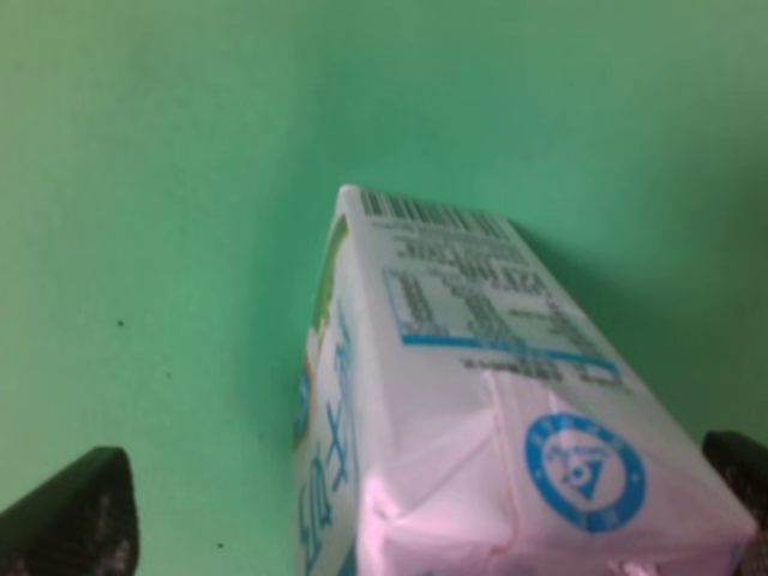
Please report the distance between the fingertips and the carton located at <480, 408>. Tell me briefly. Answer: Measured from the fingertips, the carton located at <480, 408> is 0.040 m away.
